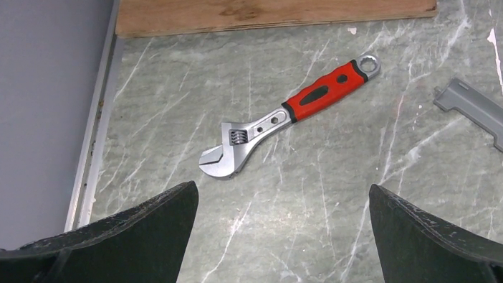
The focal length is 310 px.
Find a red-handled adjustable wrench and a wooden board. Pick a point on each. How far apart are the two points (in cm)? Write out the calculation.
Red-handled adjustable wrench: pixel (222, 159), depth ≈ 36.8 cm
Wooden board: pixel (167, 6), depth ≈ 43.5 cm
Gap in the image plane ≈ 23.5 cm
Depth gap = 43.5 − 36.8 = 6.7 cm
Straight-line distance = √(gap in the image plane² + depth gap²) = √(23.5² + 6.7²) = 24.4 cm
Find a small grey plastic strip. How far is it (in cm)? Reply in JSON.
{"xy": [461, 98], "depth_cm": 36.7}
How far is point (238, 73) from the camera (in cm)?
41.1
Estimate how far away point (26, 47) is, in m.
0.356
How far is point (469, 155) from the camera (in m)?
0.357
